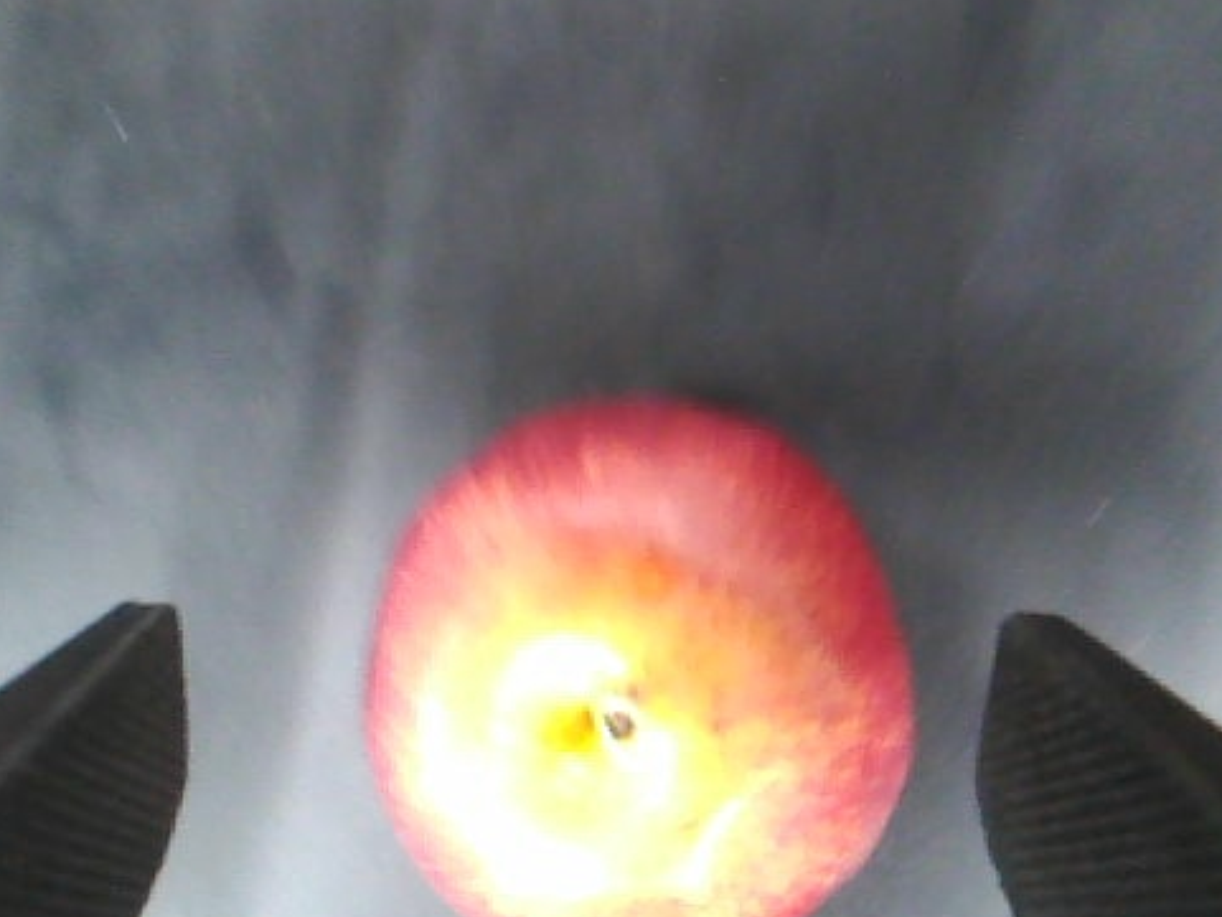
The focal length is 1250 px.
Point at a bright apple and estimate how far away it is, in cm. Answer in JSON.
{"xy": [638, 694], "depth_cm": 14.4}
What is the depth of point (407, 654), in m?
0.156
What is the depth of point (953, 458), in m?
0.201
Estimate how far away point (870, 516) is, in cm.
20.3
